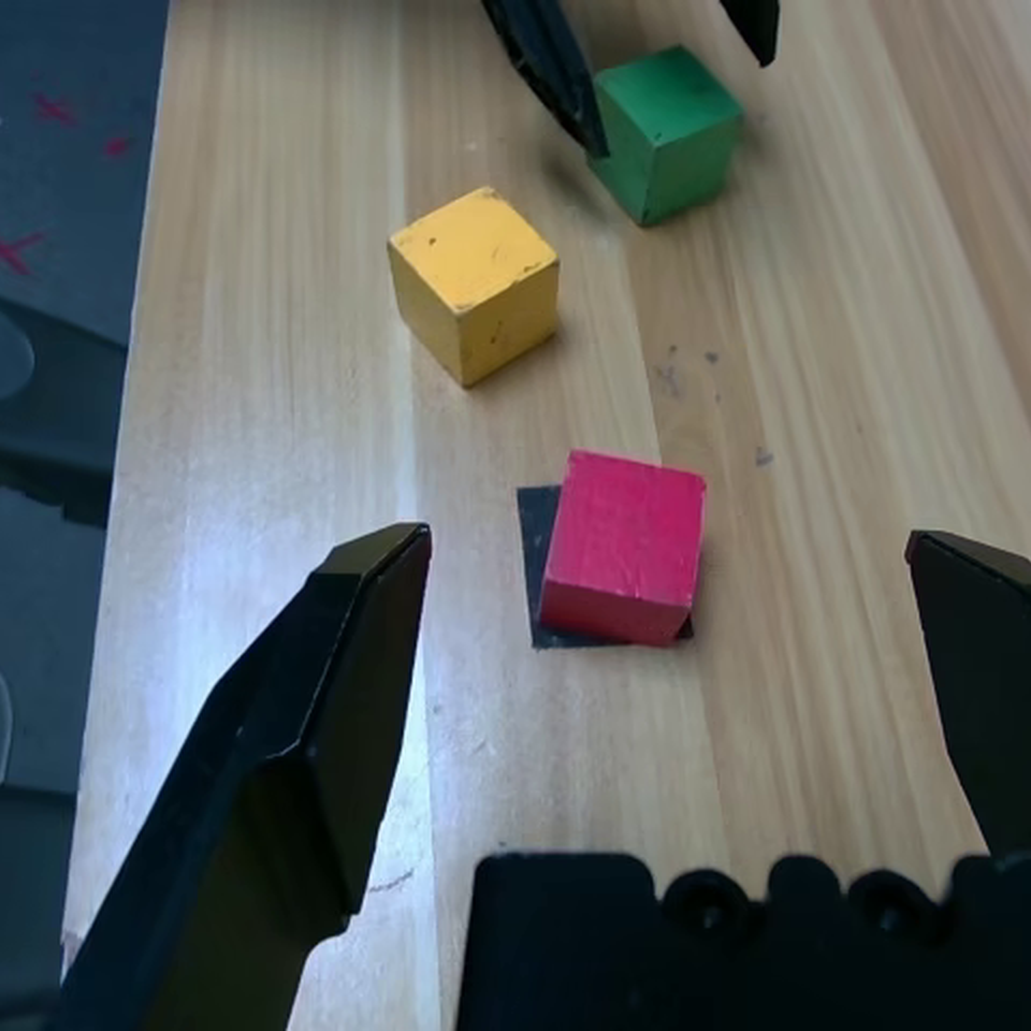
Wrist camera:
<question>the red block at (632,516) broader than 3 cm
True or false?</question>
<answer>True.</answer>
